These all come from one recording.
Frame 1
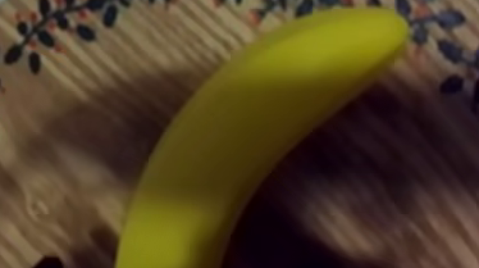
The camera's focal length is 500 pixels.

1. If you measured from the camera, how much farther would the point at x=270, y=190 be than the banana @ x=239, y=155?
2.6 cm.
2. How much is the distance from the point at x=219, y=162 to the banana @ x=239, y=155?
0.6 cm.
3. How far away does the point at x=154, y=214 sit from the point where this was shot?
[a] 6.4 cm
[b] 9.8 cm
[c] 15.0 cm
[c]
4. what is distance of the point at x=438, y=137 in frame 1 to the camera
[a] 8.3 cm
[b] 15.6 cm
[b]
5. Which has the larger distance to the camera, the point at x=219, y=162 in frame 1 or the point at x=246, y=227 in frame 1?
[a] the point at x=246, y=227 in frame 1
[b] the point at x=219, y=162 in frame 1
[a]
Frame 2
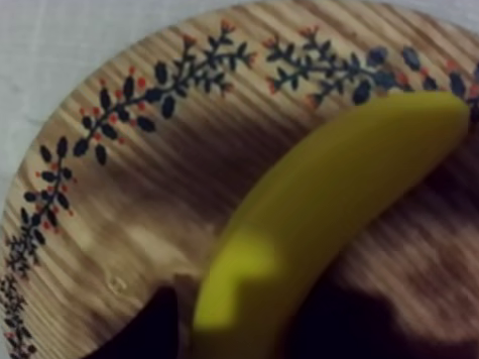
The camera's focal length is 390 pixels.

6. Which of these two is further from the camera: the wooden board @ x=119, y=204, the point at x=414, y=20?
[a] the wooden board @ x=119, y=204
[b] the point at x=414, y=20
[a]
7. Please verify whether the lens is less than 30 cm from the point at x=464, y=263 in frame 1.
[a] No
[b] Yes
[b]
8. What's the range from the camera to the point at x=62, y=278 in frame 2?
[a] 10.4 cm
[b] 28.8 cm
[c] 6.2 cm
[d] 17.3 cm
[d]
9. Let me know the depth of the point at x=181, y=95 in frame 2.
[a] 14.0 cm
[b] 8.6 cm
[a]
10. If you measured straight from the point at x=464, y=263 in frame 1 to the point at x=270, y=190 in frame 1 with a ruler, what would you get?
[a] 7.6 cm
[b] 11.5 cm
[a]
